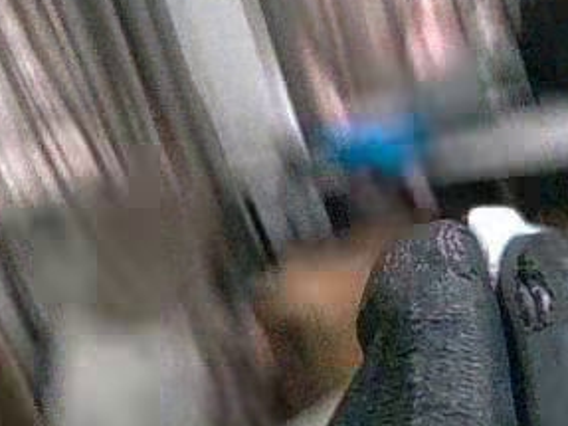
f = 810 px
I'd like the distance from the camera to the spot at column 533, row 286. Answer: It's 0.078 meters away.
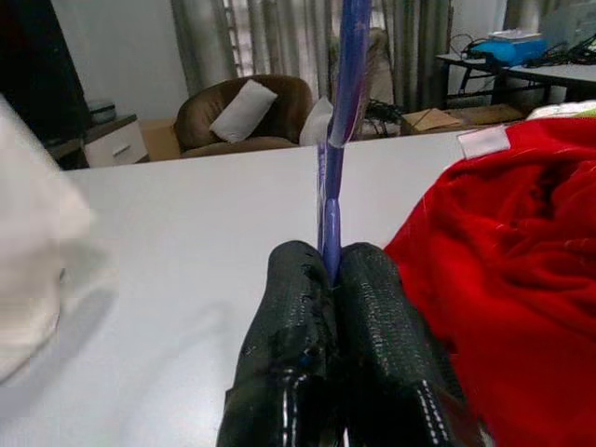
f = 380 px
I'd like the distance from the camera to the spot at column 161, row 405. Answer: It's 0.230 meters away.
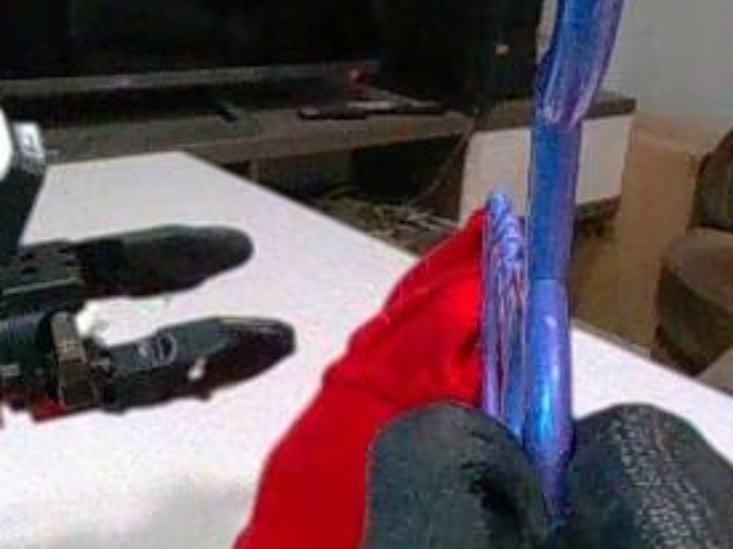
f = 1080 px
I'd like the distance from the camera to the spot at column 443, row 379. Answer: It's 0.307 meters away.
